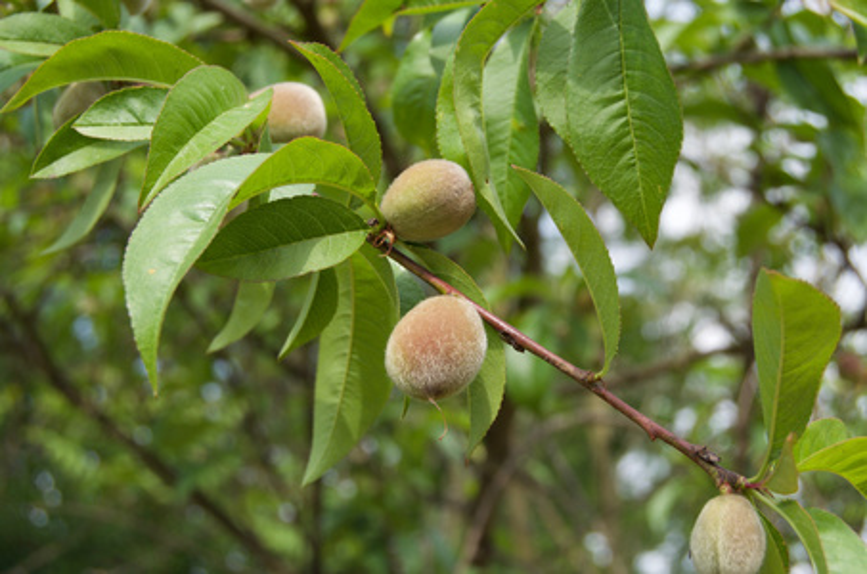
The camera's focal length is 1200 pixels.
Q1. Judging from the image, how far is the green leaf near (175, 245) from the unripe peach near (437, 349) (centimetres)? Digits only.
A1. 9.5

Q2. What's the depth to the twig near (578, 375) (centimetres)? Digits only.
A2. 42.0

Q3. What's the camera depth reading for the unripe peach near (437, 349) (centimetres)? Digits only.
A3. 39.9

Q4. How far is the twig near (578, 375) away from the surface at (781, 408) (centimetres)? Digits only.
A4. 7.0

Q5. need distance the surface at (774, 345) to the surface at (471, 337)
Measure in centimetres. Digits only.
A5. 10.0

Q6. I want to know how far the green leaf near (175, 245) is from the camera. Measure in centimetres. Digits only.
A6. 35.5

